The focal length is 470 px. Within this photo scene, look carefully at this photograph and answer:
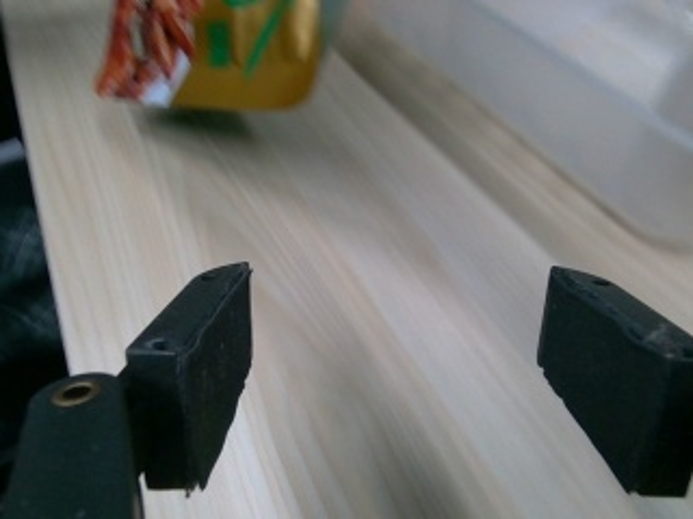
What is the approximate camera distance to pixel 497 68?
19.0 cm

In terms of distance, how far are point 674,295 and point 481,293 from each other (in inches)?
2.55

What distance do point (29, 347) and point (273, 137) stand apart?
17.8cm

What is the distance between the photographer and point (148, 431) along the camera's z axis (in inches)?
2.66

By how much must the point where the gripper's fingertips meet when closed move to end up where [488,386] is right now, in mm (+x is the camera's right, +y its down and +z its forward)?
(35, 33, 35)

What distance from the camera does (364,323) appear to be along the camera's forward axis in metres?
0.165

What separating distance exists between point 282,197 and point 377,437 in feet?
0.351

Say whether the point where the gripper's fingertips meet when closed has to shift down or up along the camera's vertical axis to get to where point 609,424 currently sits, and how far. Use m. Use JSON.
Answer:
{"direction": "down", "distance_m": 0.021}

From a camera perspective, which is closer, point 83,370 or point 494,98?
point 83,370

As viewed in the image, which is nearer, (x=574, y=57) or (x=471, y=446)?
(x=471, y=446)

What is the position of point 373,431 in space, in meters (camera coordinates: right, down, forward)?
(0.008, 0.053, 0.143)

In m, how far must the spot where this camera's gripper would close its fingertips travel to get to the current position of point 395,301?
0.057

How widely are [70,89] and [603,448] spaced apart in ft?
0.993

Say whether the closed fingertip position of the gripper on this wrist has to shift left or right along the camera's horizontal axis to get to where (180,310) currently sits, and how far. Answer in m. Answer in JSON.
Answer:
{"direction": "left", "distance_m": 0.037}

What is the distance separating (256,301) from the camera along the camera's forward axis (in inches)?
6.86

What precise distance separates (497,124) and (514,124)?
13 millimetres

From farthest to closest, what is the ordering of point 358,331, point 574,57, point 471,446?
point 574,57 → point 358,331 → point 471,446

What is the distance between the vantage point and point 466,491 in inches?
5.18

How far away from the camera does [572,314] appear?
3.46 inches

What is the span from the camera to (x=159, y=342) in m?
0.068

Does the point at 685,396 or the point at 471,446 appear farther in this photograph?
the point at 471,446

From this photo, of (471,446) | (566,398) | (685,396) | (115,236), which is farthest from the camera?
(115,236)

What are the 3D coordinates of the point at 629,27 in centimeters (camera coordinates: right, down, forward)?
(14.9, -12.3, 24.5)

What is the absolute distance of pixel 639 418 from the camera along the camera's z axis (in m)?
0.071

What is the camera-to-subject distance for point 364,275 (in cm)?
17.6

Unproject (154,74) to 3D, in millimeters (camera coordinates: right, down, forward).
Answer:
(-79, -76, 194)
